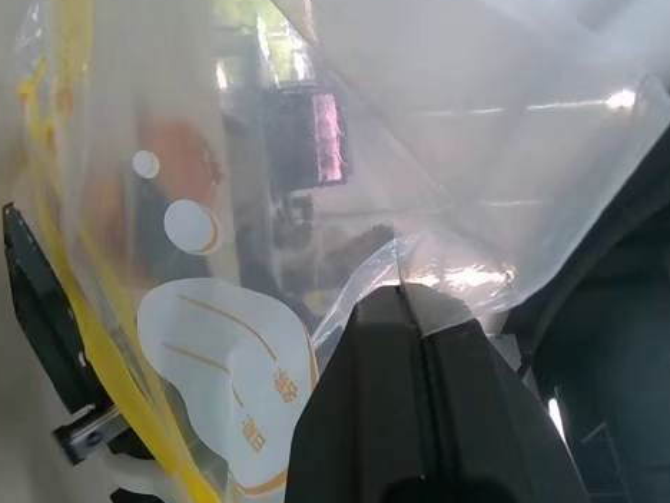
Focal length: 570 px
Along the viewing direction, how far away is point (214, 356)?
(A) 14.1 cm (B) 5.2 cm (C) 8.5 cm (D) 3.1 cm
A

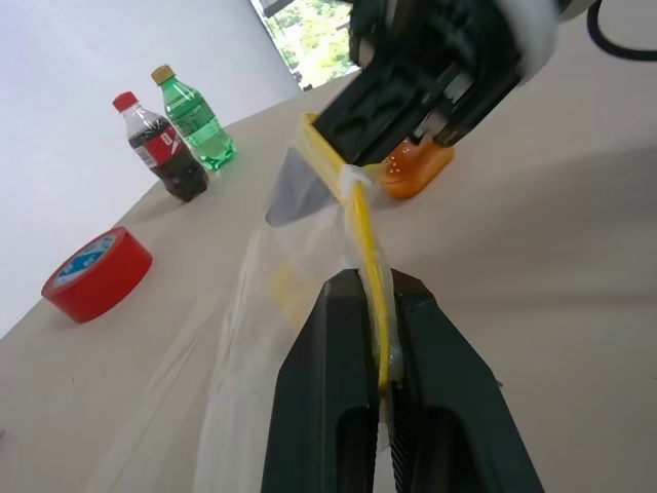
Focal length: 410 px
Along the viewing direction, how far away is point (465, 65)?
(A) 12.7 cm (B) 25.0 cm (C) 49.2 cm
A

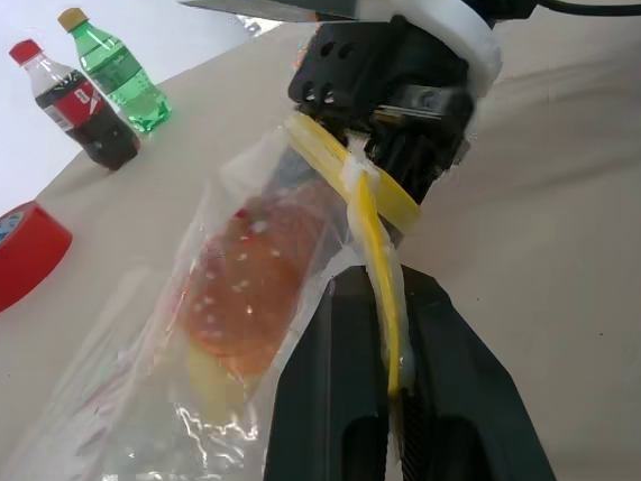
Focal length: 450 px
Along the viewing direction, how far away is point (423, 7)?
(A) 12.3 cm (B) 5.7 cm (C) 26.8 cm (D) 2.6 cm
A

